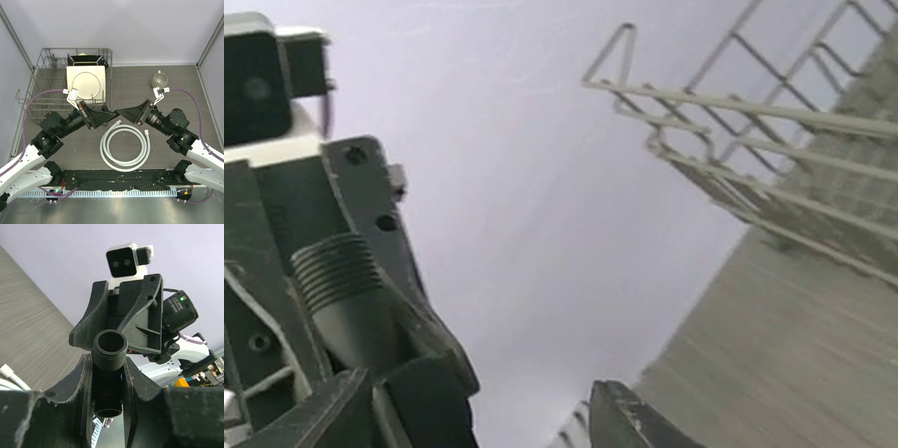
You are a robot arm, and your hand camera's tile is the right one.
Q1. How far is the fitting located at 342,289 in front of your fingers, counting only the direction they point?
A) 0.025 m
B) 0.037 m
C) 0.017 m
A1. B

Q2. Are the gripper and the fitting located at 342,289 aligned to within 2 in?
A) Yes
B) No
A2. A

